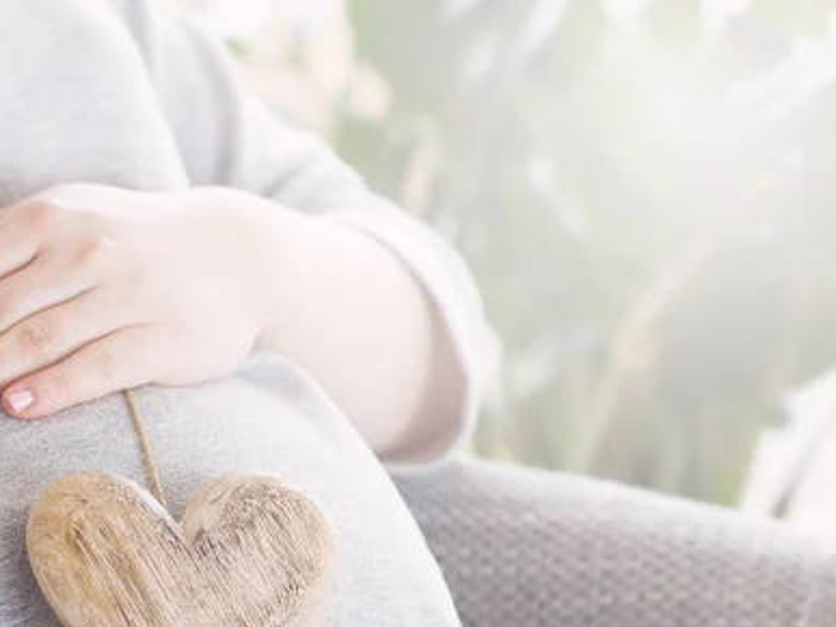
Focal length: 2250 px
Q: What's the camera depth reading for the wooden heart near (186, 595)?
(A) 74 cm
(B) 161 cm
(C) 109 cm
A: A
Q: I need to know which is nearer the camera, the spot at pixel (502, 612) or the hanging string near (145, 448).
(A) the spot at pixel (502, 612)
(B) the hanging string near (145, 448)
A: B
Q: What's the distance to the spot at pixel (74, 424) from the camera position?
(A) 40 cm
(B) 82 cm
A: B
